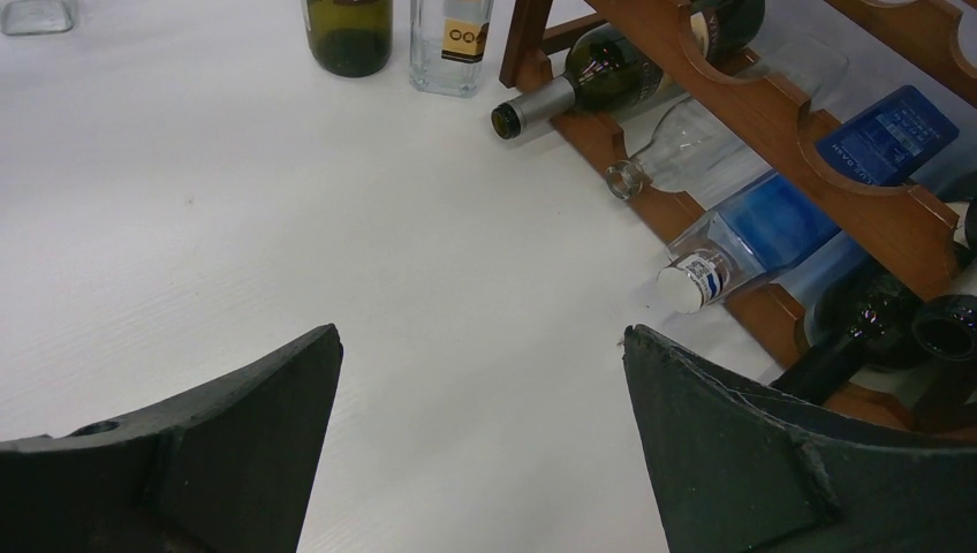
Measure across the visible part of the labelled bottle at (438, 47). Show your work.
Actual span ~ 6.2 cm
Edge pixels: (410, 46), (484, 49)
Span in pixels = sqrt((484 - 410)**2 + (49 - 46)**2) = 74 px
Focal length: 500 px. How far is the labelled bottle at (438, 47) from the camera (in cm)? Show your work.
Depth = focal length * actual span / span in pixels = 500 * 6.2 / 74 = 41.9 cm
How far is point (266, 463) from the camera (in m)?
0.10
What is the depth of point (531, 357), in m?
0.34
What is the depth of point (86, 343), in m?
0.30
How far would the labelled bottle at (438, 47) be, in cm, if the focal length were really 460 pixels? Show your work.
Depth = focal length * actual span / span in pixels = 460 * 6.2 / 74 = 38.5 cm
